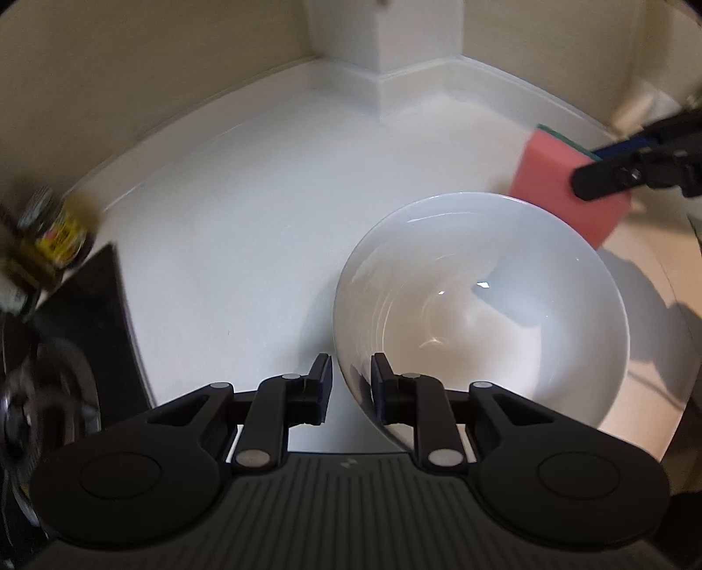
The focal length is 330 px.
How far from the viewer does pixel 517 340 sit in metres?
0.184

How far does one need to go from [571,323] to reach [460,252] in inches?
3.19

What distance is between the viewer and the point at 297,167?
1.077ft

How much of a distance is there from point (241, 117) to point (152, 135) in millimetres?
126

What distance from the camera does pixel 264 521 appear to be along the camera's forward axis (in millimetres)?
44

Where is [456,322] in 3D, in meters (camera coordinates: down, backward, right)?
(0.022, -0.194, 0.063)

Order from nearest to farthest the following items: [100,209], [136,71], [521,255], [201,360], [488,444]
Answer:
[488,444] → [521,255] → [201,360] → [136,71] → [100,209]

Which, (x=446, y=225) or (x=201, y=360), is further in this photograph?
(x=201, y=360)

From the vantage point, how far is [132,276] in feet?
0.906

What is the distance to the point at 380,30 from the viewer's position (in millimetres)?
278

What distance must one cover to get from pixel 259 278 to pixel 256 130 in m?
0.241

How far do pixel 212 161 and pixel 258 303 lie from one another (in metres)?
0.227

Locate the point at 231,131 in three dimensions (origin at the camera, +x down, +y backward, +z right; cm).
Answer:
(-21.0, -39.2, -16.5)

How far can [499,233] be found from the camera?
17.6 centimetres

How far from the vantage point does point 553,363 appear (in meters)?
0.168

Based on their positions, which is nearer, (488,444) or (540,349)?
(488,444)

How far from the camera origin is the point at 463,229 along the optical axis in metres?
0.181

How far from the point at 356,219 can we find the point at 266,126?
0.221 metres

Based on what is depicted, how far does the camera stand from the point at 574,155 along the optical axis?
0.136 meters

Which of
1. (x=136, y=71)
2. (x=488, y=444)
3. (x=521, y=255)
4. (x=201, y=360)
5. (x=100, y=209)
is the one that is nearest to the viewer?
(x=488, y=444)

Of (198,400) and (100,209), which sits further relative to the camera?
(100,209)

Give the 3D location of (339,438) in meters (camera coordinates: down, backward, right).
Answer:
(0.093, -0.185, -0.008)

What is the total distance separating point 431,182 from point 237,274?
0.643 ft
